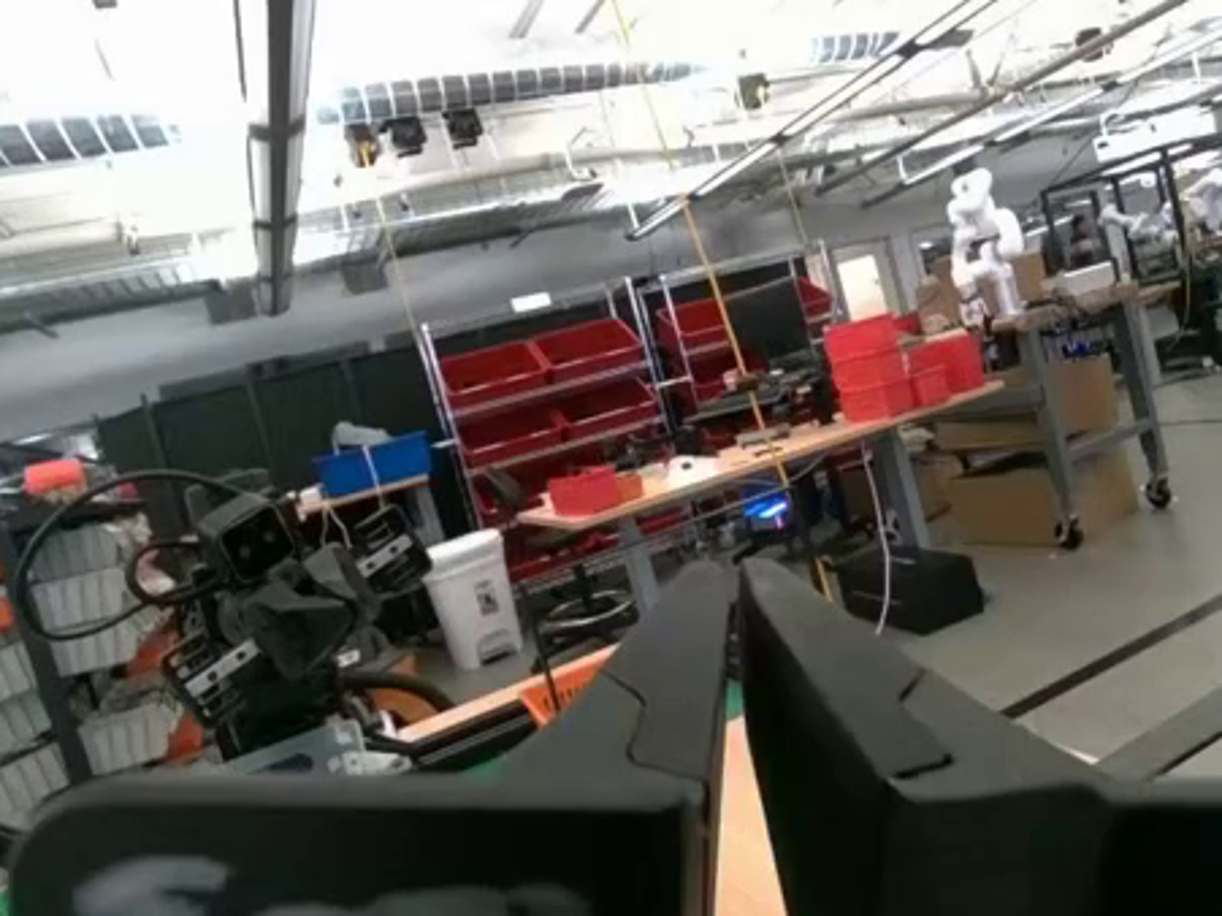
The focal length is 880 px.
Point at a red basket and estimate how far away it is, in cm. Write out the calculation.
Pixel: (597, 345)
Edge pixels: (547, 360), (636, 336)
Size in the image = √((636 - 547)² + (360 - 336)²) = 92 px
Real size ≈ 50.2 cm
Distance = focal length × real size / size in the image = 880 × 50.2 / 92 = 480.2 cm
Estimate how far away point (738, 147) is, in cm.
496.3
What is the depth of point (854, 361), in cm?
342.5
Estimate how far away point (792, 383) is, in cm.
375.9
